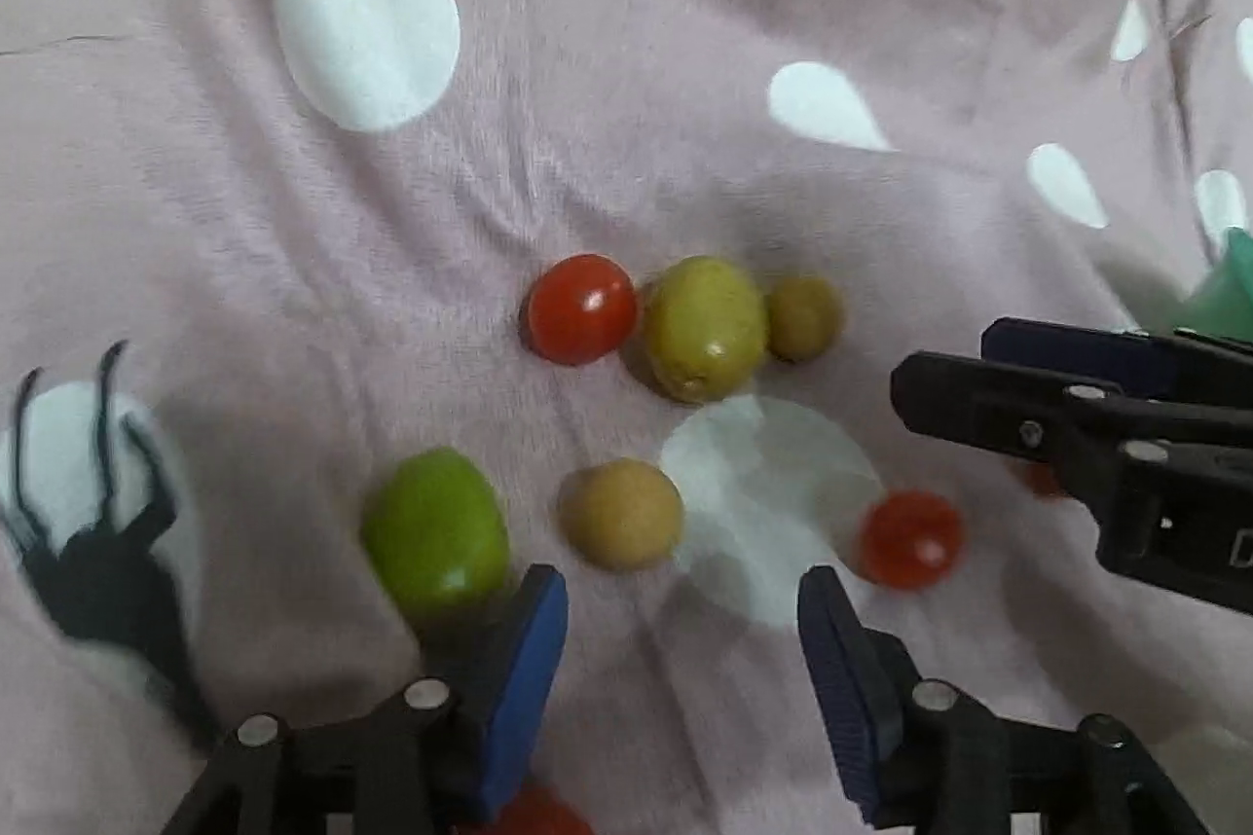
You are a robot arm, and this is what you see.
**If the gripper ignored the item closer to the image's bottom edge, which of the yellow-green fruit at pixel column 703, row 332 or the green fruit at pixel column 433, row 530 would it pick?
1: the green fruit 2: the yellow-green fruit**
2

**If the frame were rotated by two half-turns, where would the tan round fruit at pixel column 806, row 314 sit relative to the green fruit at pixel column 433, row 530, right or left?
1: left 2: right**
2

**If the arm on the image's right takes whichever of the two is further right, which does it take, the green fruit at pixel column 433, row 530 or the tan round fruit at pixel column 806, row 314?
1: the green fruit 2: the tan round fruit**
2

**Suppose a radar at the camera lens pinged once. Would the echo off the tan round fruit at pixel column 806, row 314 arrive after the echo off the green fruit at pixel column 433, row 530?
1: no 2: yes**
2

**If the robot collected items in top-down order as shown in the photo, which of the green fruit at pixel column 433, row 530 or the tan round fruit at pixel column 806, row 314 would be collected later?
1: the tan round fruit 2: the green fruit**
2

